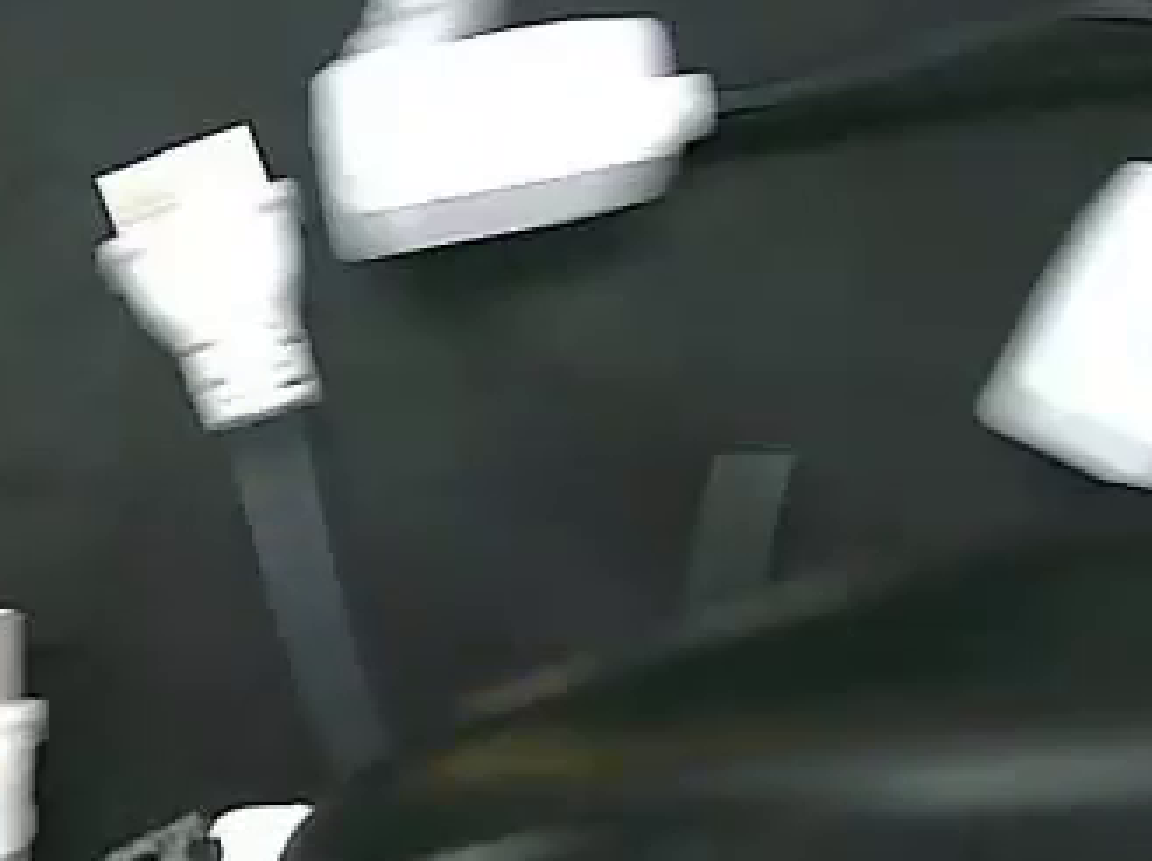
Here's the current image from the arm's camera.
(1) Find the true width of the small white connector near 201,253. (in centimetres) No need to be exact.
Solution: 3 centimetres
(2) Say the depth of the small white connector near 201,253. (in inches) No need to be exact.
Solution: 11 inches
